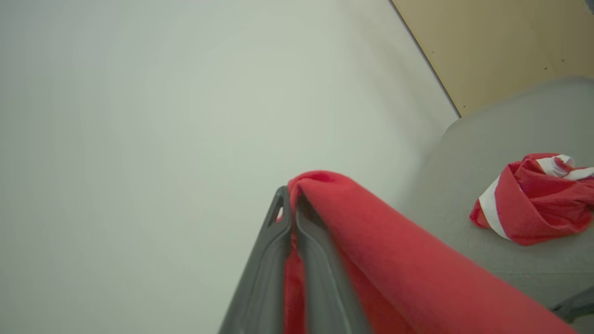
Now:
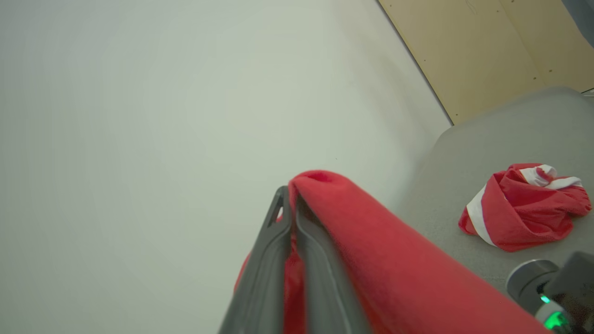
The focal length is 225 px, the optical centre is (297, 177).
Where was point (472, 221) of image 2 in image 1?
[485, 214]
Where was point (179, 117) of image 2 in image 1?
[180, 109]
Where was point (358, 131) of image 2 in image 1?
[363, 123]
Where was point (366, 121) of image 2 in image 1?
[372, 114]
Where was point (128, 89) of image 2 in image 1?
[128, 80]
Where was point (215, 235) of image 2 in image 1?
[218, 229]
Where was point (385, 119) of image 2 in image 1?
[391, 112]
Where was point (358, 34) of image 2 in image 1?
[362, 24]
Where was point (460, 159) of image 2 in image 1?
[469, 151]
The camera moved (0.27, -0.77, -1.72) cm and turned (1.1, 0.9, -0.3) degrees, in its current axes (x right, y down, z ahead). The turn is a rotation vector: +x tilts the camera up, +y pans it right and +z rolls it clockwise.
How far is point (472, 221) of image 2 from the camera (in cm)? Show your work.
In image 1: (485, 214)
Lens distortion: too large to triangulate
Estimated depth: about 46.9 cm
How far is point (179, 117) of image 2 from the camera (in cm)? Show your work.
In image 1: (180, 109)
Lens distortion: small
Without the rotation = (180, 109) rotated by (-1.1, -0.9, 0.3) degrees = (176, 113)
Shift in y = 113 - 117 = -4 px, too small to triangulate
Estimated depth: about 66.9 cm
